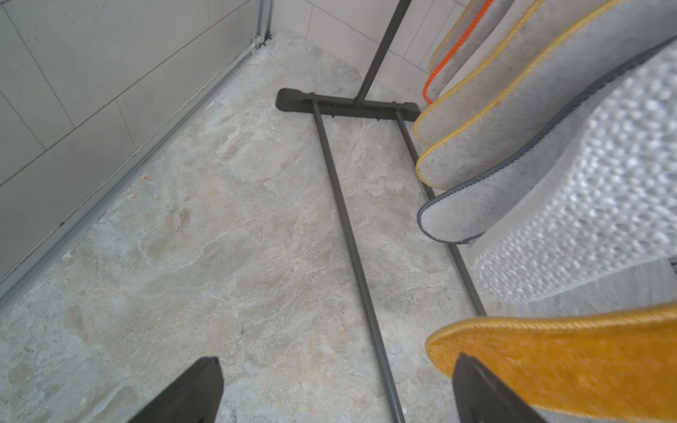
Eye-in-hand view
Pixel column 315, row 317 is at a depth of 33.6 cm.
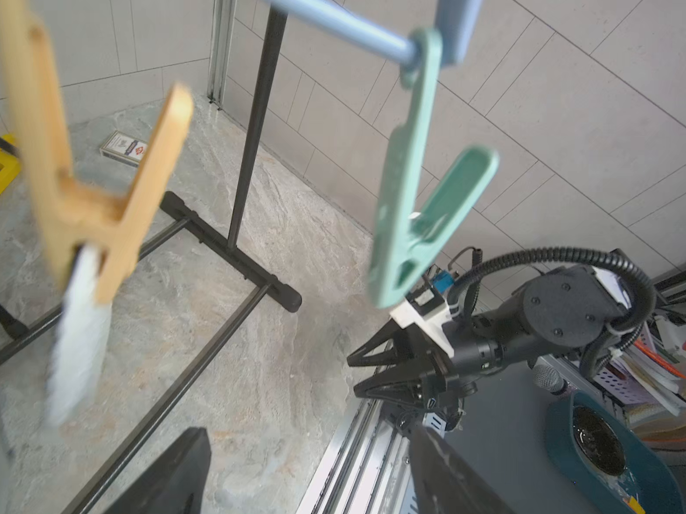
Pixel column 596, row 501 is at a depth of 57.6 cm.
